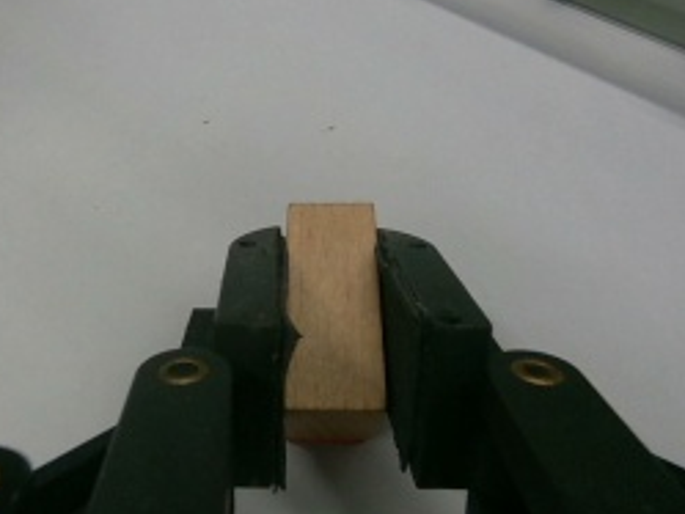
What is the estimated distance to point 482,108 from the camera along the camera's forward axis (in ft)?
0.484

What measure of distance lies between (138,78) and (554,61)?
0.106 metres

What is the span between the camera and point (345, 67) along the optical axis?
0.503 feet

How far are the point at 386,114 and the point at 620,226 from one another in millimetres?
57

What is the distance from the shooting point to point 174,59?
6.02 inches

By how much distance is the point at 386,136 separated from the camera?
0.142 m

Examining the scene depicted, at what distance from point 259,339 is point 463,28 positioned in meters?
0.127

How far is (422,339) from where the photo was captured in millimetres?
68

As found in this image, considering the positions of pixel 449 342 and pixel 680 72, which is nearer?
pixel 449 342

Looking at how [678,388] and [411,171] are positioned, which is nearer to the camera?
[678,388]

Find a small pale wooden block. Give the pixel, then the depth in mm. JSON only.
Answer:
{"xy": [334, 311], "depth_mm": 82}

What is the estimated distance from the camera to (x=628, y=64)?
0.156m

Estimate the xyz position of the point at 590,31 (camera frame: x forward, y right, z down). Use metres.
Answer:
(0.162, 0.064, -0.059)

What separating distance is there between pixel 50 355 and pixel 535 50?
0.448ft

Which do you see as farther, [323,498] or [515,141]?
[515,141]

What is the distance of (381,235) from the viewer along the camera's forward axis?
0.299 feet

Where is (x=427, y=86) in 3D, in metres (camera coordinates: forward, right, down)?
(0.150, 0.021, -0.042)

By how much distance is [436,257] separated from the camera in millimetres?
85
